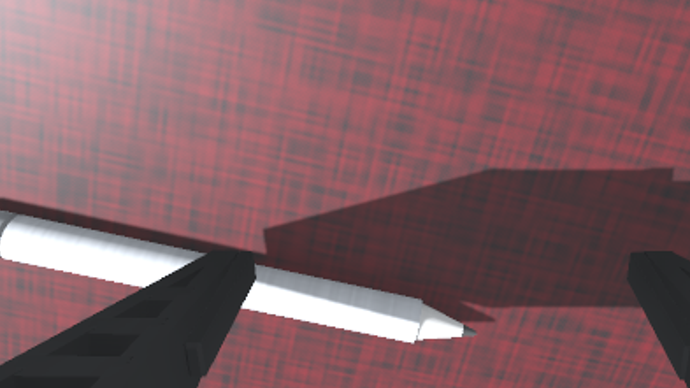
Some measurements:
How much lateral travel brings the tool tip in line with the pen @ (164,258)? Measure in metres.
0.048 m left.

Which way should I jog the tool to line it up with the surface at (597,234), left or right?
My answer: right.

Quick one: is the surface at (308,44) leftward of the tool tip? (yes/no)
yes

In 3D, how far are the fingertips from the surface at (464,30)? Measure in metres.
That's about 0.040 m.

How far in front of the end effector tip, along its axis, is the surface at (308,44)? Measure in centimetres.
0.7 cm along the approach axis.

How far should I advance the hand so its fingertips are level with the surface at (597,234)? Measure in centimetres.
0.8 cm from the fingertips.

